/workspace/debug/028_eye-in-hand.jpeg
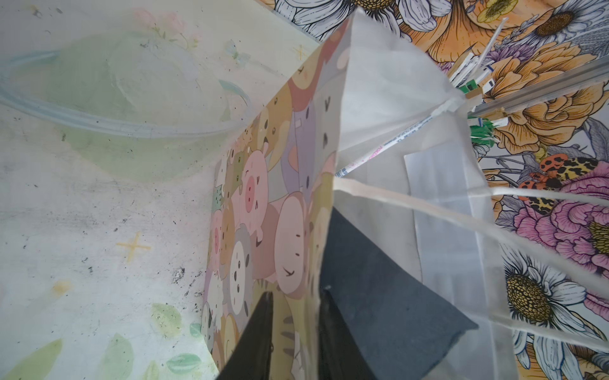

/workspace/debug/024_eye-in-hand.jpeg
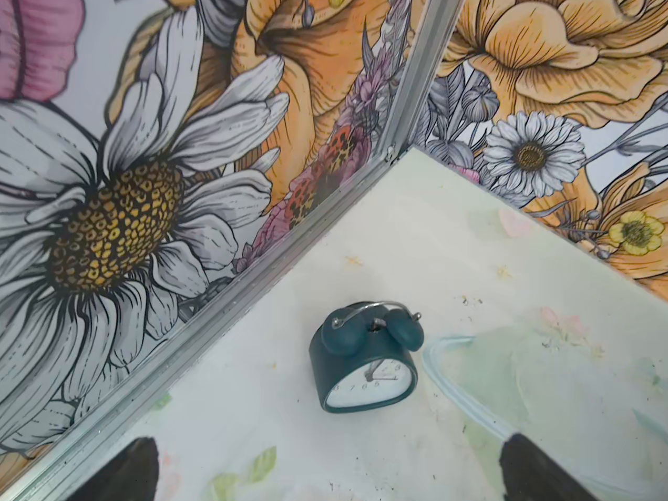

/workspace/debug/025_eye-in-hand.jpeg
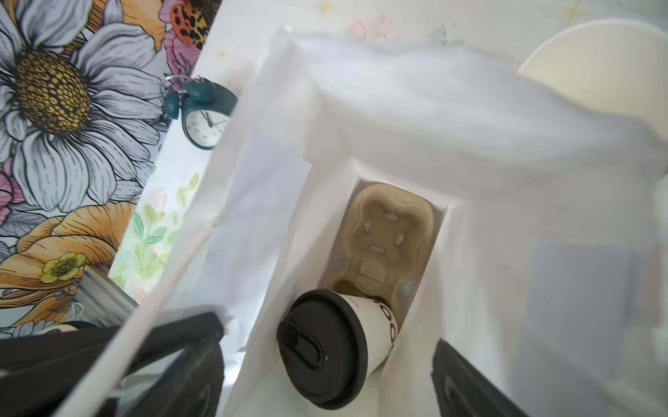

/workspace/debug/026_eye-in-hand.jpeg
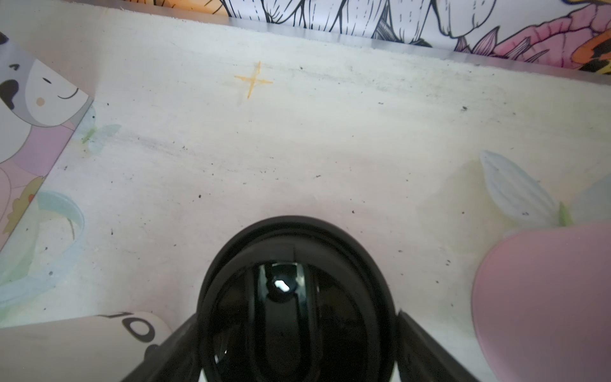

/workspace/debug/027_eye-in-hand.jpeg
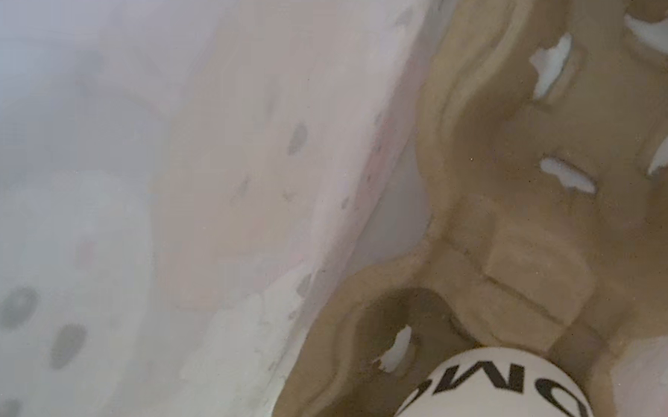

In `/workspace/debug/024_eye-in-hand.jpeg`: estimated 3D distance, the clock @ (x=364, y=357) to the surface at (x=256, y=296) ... 14.6 cm
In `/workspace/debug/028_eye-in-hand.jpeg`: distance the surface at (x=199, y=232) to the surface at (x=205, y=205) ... 3.4 cm
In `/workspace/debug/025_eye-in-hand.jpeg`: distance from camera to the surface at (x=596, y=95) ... 14.8 cm
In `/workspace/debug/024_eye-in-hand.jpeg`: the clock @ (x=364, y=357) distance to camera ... 28.0 cm
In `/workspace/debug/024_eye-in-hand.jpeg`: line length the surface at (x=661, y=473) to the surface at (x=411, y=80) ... 49.9 cm
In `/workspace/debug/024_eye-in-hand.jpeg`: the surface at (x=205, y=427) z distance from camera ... 28.7 cm
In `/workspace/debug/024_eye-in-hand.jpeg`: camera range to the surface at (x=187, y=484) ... 26.3 cm
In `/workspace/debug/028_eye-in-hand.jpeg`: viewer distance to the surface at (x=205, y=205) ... 28.6 cm
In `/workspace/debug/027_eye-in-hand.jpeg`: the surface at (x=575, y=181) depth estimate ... 15.7 cm
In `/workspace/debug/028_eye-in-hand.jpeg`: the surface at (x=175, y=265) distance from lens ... 25.7 cm
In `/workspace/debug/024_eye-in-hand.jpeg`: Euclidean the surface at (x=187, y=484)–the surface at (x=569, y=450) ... 34.0 cm
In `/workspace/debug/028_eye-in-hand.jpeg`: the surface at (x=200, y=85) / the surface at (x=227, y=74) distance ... 5.0 cm
